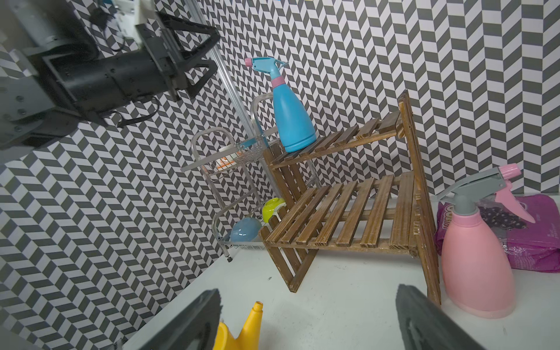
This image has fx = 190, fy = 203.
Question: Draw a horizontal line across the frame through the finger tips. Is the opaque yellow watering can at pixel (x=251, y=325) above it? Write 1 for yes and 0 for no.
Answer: 0.

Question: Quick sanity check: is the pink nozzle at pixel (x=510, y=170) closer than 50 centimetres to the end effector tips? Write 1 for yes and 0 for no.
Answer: 1

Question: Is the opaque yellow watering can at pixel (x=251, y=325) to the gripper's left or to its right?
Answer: Looks like left.

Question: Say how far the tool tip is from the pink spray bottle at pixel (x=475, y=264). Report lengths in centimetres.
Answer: Around 29.2 centimetres to the pink spray bottle at pixel (x=475, y=264).

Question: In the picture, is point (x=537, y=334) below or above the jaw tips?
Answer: In the picture, point (x=537, y=334) is below the jaw tips.

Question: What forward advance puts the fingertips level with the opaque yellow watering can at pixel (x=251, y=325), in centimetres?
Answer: About 13.8 centimetres along the axis.

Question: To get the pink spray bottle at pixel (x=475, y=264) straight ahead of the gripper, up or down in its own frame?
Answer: For pointing at the pink spray bottle at pixel (x=475, y=264), the required vertical shift in the gripper's own frame is down.

